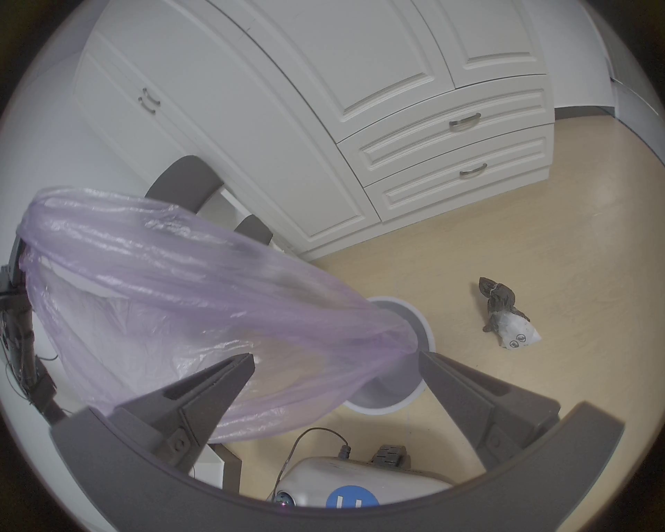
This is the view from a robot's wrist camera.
Q1. Of the surface at column 218, row 218 and the surface at column 411, row 162, which one is farther from the camera?
A1. surface at column 218, row 218

Q2. Give me the depth of the surface at column 369, row 256. Answer in millimeters. Leave out the unit.
A2. 784

Q3. Depth to the surface at column 242, row 166, please. Answer in millimeters. Leave out the unit.
A3. 562

